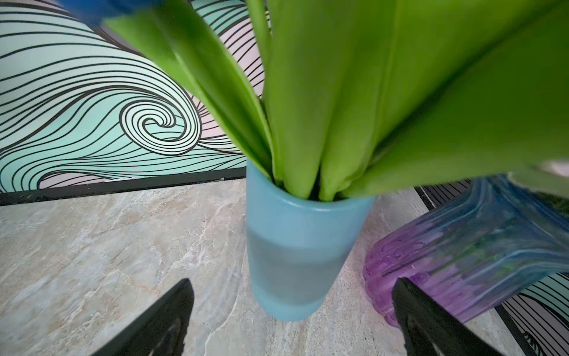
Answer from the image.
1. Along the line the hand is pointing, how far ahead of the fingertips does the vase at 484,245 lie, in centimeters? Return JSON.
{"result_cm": 4.2}
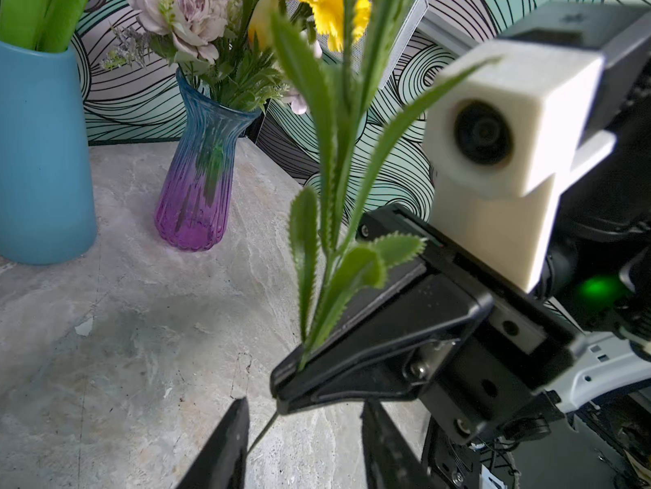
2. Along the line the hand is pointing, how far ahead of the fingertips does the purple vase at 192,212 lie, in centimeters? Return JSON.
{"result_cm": 30.9}
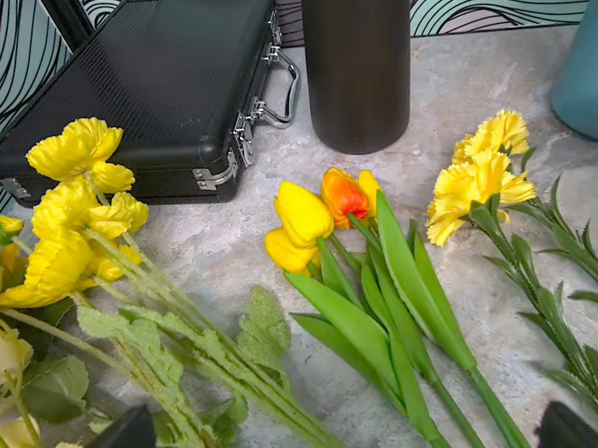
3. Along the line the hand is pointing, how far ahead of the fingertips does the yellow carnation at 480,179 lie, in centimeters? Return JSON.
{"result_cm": 19.0}
